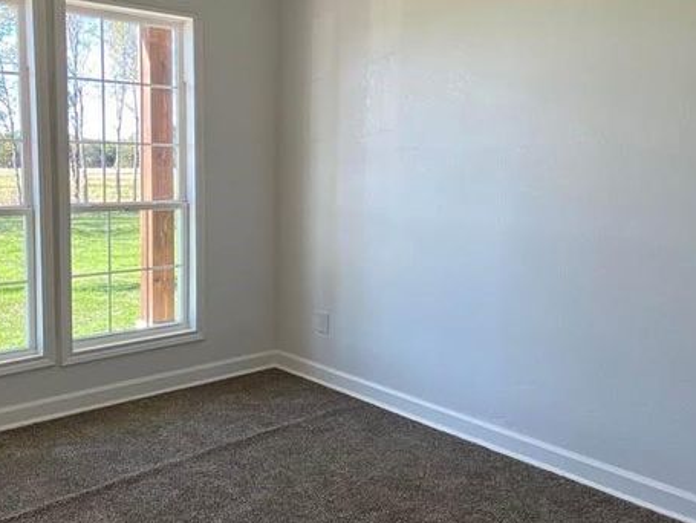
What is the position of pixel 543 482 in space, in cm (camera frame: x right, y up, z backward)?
(80, -92, -300)

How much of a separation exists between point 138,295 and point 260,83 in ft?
4.98

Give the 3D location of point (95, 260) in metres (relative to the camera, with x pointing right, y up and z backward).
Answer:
(-1.39, 0.00, -3.55)

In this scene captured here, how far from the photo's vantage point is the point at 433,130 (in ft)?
11.3

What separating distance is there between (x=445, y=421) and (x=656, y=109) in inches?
68.0

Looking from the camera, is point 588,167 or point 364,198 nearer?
point 588,167

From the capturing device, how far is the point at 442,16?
3342 millimetres

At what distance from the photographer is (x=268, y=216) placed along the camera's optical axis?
4306mm

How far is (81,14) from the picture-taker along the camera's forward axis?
3.34 meters

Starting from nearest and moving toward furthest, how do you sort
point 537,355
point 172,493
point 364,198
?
1. point 172,493
2. point 537,355
3. point 364,198

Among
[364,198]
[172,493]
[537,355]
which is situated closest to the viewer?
[172,493]

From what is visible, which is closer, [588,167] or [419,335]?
[588,167]

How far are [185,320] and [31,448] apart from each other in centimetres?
124

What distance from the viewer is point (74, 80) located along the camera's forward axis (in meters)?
3.34

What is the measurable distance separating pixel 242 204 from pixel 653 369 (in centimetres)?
238

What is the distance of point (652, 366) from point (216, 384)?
2313 mm

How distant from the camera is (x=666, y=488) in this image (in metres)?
2.82

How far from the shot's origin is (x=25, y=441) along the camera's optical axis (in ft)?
10.0

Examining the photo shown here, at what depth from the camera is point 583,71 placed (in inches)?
114

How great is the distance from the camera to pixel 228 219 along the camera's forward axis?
13.4ft

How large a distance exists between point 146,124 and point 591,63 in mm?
2292

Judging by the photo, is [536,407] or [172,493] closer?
[172,493]

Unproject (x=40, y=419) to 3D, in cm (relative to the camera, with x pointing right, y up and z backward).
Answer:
(-158, -82, -331)
